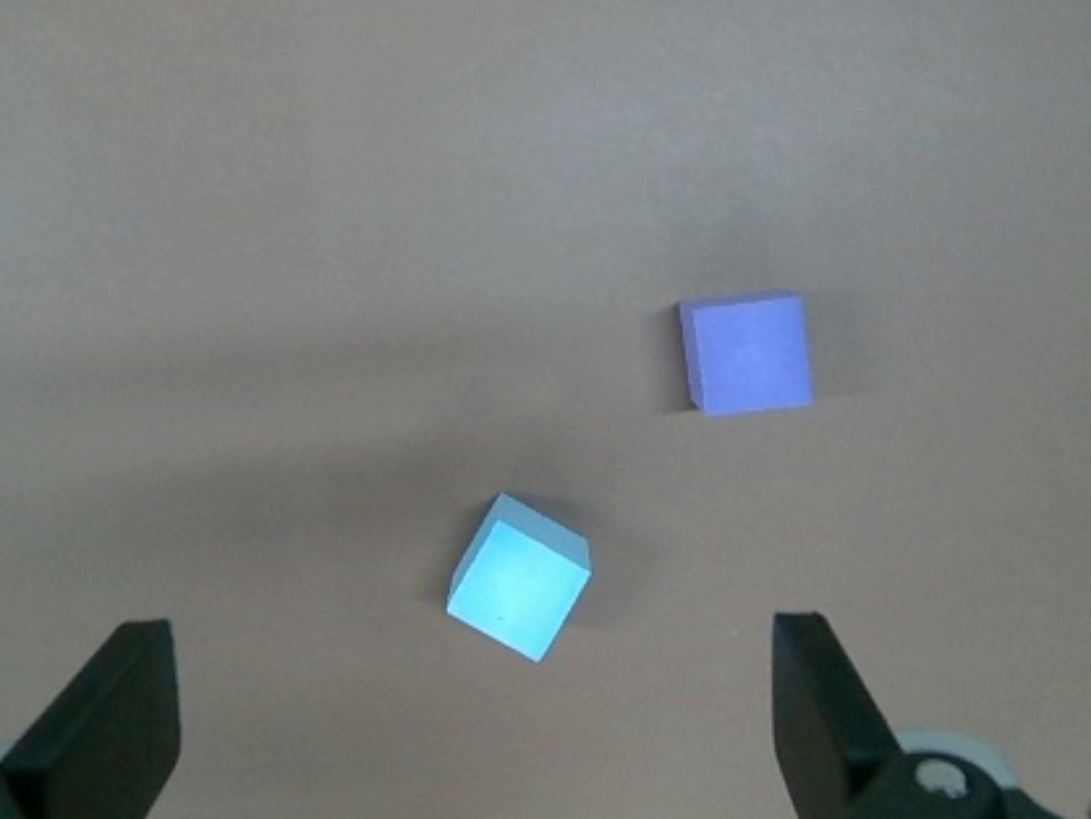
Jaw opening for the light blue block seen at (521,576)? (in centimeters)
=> Close to 6.5 cm.
